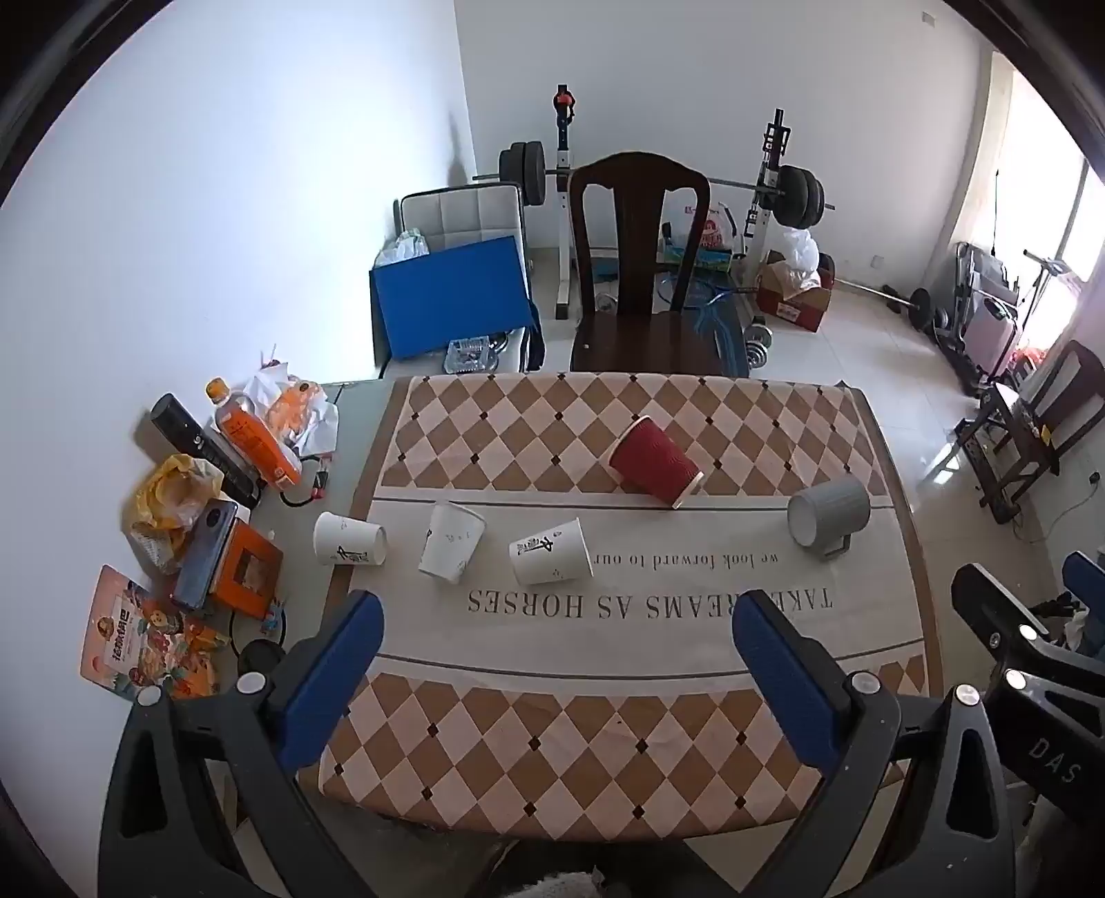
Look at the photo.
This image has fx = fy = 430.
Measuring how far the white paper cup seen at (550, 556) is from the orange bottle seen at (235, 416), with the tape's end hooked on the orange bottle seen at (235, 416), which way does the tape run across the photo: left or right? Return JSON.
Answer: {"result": "right"}
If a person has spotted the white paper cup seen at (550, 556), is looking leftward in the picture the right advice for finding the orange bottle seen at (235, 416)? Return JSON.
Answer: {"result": "yes"}
